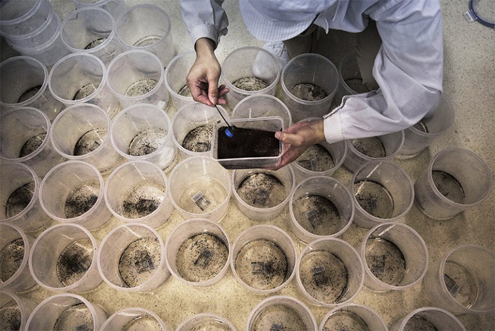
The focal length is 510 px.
The width of the clear plastic container at (65,259) is 0.19 meters.
The camera sees the clear plastic container at (65,259) at a depth of 1.38 meters.
The camera is separated from the thin metal tool at (229,127) by 1.23 meters.
